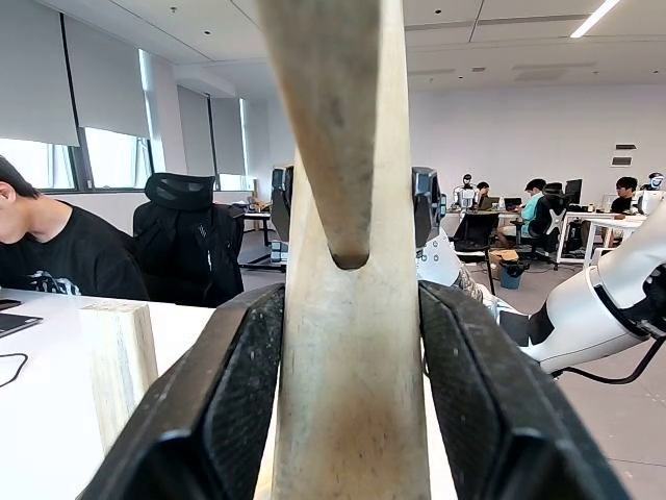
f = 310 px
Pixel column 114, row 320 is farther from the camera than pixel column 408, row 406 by 11.6 cm.
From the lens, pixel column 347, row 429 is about 8.0 cm away.
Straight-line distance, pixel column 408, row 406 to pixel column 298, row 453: 3.1 cm.
